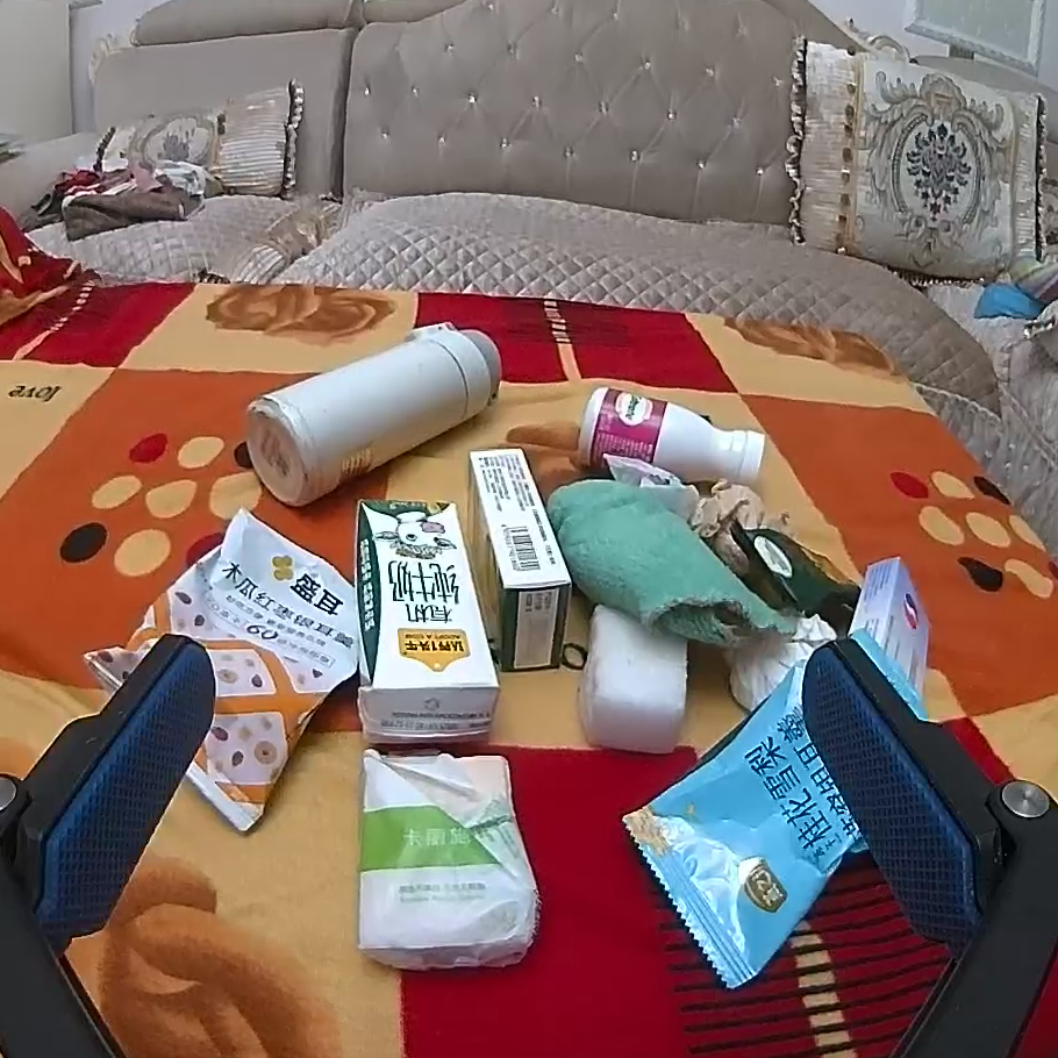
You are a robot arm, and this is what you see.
The real width of the white cylinder located at x=328, y=430 is roughly 2.4 inches.
In the real scene, the milk carton located at x=431, y=681 and the white cylinder located at x=328, y=430 are separated by 6.7 inches, point to point.
Measured from the camera, the white cylinder located at x=328, y=430 is 14.6 inches away.
The distance between the lens and the milk carton located at x=431, y=681 is 9.6 inches.
